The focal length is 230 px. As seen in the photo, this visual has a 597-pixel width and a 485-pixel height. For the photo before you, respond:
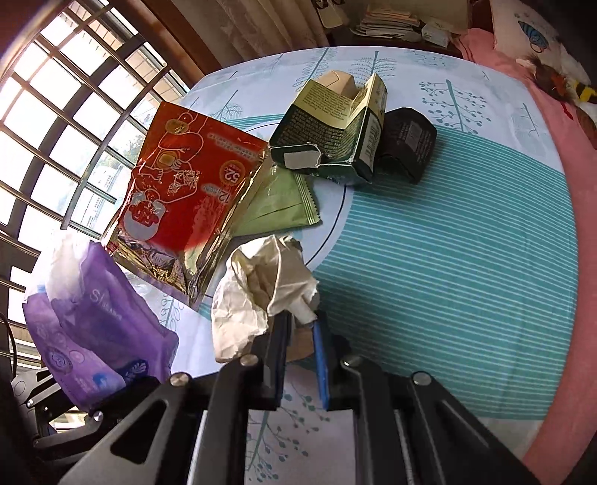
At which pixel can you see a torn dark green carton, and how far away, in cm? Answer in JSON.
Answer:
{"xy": [336, 131], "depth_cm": 16.2}

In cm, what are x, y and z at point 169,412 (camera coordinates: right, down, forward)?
(-3.8, 4.5, 4.7)

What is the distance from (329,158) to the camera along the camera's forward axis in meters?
0.15

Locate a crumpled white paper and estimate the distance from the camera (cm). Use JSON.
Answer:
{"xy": [261, 287], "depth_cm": 10.9}

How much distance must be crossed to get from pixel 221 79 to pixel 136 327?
476 millimetres

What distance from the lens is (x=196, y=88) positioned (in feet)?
1.21

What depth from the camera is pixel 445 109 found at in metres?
0.16

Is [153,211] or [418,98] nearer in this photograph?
[153,211]

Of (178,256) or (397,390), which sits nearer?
(397,390)

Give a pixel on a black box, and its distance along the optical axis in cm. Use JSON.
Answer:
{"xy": [407, 142], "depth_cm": 13.8}

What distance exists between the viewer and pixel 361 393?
0.203 ft

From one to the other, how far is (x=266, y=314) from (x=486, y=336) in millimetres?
142

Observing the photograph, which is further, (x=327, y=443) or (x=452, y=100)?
(x=452, y=100)

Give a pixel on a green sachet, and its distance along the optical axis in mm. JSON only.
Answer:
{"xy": [280, 202], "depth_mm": 172}

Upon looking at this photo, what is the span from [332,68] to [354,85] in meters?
0.09

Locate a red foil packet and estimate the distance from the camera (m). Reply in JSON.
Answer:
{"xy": [187, 194], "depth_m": 0.153}

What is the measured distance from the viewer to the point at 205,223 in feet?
0.54

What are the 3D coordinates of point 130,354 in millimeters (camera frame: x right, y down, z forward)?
(-81, 47, 80)

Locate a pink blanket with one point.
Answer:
(589, 298)

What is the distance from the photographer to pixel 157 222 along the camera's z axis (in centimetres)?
14.9

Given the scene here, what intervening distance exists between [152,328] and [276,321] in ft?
0.20

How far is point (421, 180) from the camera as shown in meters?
0.15

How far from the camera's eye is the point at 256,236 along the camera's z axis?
0.603 ft
